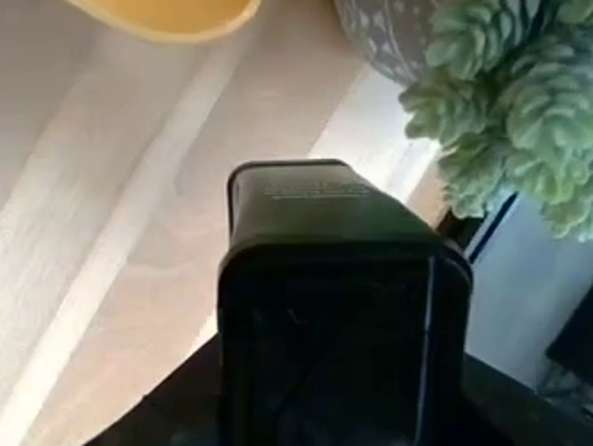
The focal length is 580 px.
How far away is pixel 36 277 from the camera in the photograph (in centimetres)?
18.7

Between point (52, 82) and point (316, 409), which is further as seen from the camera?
point (52, 82)

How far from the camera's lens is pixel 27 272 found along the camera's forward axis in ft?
0.603

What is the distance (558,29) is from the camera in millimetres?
130

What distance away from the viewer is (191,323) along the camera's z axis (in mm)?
233

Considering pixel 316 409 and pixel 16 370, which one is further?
pixel 16 370

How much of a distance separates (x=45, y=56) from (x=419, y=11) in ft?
0.342

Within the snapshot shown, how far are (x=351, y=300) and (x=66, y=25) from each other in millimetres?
131

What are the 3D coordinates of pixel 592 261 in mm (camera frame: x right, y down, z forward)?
(1180, 158, 2411)

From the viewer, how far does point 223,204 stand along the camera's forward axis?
0.220 m

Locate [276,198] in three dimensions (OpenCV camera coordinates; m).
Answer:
(-0.004, -0.004, 0.098)

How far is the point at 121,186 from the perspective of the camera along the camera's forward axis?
19.3cm

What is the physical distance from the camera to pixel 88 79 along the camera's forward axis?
0.565ft

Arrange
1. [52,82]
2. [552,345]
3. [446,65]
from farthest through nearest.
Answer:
[552,345] > [52,82] > [446,65]

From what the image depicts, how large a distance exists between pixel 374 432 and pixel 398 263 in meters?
0.024

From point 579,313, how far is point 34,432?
8.680ft

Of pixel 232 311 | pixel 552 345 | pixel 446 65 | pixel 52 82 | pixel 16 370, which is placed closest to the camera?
pixel 232 311

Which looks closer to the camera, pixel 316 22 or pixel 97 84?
pixel 97 84

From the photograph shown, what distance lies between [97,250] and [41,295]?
24 mm

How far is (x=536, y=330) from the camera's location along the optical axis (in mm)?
2372

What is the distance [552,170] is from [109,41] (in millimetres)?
126

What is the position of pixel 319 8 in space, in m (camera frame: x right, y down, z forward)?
(0.008, -0.075, 0.210)

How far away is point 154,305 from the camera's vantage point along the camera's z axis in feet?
0.719
